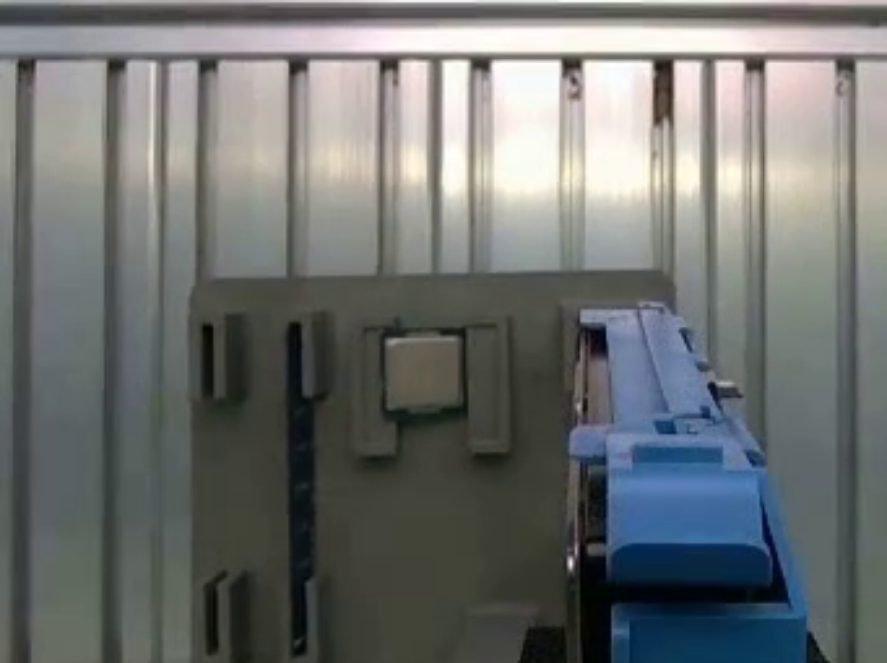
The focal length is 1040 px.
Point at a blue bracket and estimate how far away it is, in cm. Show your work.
Pixel: (708, 661)
Opposite edges: (613, 584), (794, 566)
Apparent size = √((794 − 613)² + (584 − 566)²) = 182 px
Actual size ≈ 2.1 cm
Distance = focal length × actual size / apparent size = 1040 × 2.1 / 182 = 12.0 cm
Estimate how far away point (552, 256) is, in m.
0.449
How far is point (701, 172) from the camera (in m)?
0.452
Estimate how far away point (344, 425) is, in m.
0.438
